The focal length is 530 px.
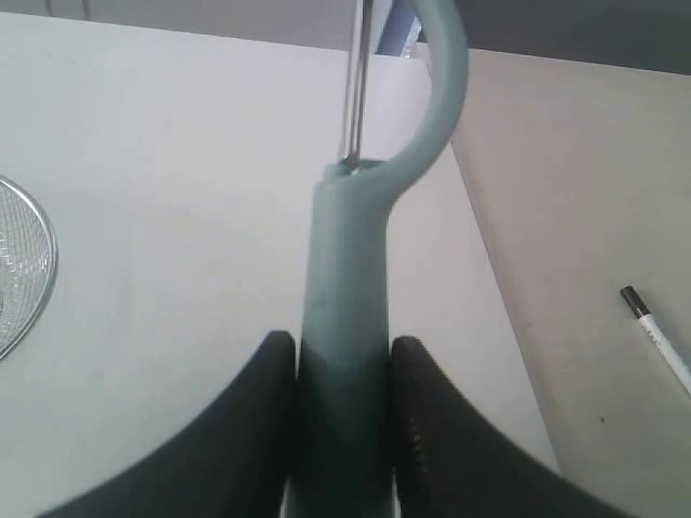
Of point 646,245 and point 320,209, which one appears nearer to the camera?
point 320,209

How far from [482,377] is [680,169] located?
467mm

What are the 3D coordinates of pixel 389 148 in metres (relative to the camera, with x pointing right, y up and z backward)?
(0.052, 0.102, -0.620)

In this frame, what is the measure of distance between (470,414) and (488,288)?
0.46 meters

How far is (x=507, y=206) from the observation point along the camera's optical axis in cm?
61.5

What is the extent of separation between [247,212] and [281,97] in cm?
17.7

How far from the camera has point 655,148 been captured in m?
0.74

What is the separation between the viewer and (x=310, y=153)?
58.7cm

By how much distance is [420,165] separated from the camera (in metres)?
0.13

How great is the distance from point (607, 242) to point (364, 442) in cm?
59.7

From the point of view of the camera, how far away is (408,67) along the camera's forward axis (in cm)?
72.2

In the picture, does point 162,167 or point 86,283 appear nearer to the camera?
point 86,283

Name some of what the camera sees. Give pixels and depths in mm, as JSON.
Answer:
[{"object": "pale teal peeler", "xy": [348, 253], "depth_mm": 110}, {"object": "pen", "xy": [654, 330], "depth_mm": 540}]

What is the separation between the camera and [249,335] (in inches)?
17.69

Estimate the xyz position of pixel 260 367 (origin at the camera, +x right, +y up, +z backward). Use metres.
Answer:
(-0.015, -0.024, -0.097)

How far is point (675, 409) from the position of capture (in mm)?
500

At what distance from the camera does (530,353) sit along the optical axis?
1.655 ft

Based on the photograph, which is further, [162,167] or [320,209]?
[162,167]
